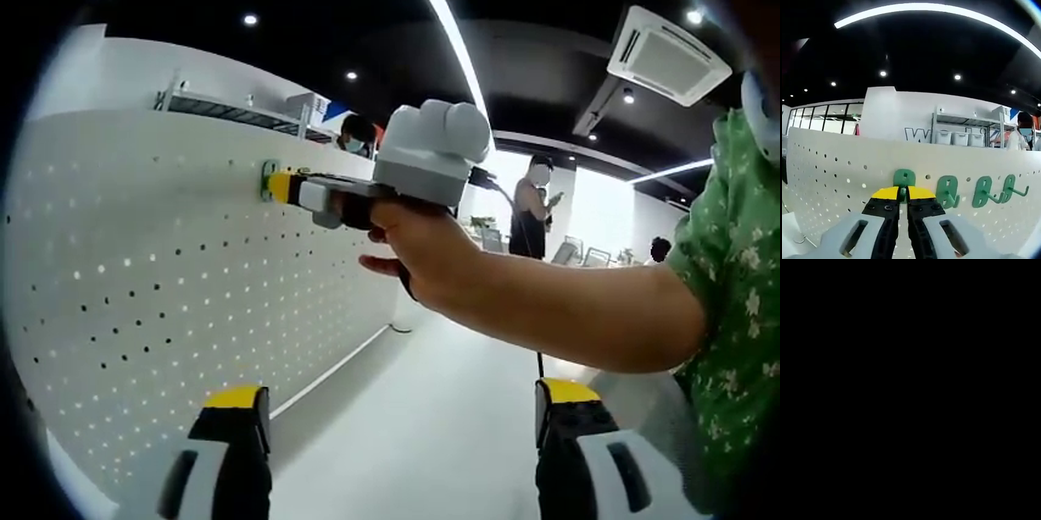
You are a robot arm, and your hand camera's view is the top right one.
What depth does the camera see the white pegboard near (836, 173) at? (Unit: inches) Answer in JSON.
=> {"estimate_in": 5.2}
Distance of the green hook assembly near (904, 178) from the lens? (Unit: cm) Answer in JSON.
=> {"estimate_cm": 12.1}
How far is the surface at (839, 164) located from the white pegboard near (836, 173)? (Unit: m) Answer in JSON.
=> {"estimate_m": 0.015}
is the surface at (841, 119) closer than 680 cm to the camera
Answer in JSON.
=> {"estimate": true}
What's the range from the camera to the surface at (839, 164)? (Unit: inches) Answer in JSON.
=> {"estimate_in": 5.2}
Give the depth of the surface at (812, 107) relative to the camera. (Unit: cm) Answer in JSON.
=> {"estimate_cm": 370.7}
